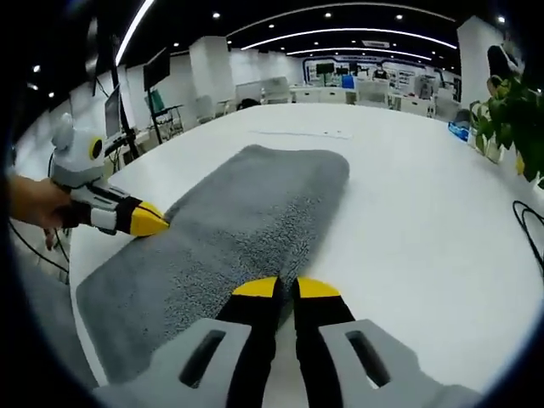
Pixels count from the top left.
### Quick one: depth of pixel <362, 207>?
It's 184 millimeters away.

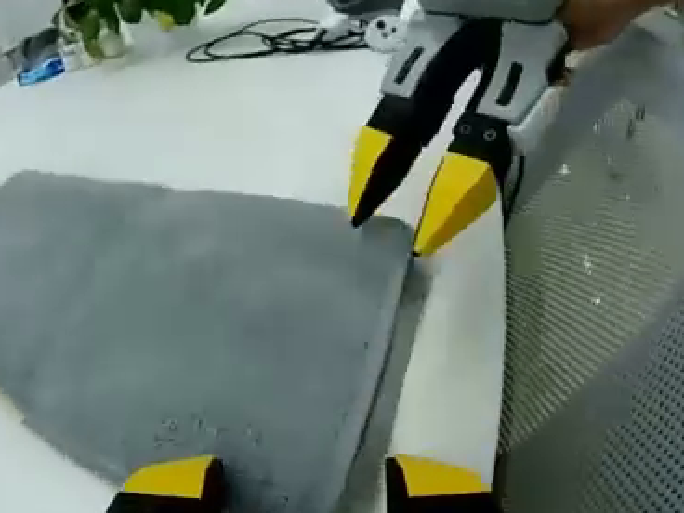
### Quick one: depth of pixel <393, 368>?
It's 180 millimeters away.

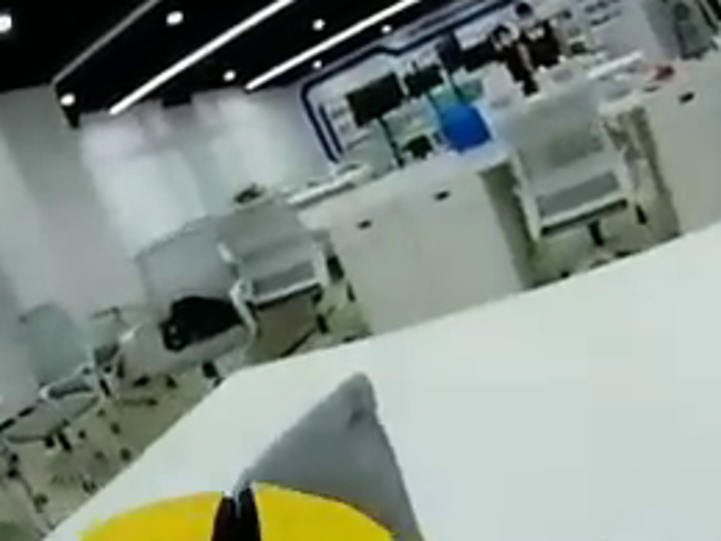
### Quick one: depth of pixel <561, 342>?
It's 725 millimeters away.

